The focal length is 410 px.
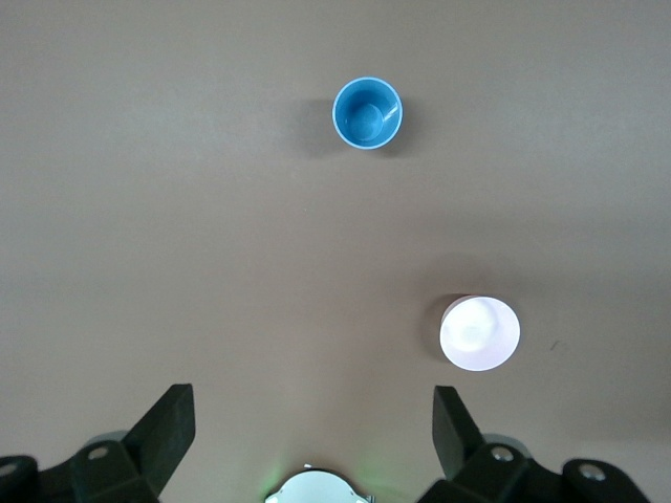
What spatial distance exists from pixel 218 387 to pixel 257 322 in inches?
5.43

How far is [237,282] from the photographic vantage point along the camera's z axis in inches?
25.23

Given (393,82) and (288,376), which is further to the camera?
(288,376)

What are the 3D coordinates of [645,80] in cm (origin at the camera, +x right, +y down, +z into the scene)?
(42.5, -24.4, 56.0)

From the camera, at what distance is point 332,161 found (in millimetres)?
597

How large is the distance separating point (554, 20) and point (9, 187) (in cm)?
82.9

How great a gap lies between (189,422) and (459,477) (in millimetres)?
98

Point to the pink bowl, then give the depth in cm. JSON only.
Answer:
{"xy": [479, 332], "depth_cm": 63.7}

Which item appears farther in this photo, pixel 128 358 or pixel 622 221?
pixel 128 358

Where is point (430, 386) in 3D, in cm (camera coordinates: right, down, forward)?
(15.1, 21.5, 67.1)

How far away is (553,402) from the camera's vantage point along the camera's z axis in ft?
2.199

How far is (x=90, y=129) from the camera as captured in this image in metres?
0.596

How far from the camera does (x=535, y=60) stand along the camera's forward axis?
55.8cm

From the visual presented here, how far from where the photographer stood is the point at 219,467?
71.7 cm

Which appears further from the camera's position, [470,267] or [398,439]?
[398,439]

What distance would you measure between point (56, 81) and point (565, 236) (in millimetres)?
785

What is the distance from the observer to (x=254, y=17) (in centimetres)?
55.7

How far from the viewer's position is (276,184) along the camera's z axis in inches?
23.86
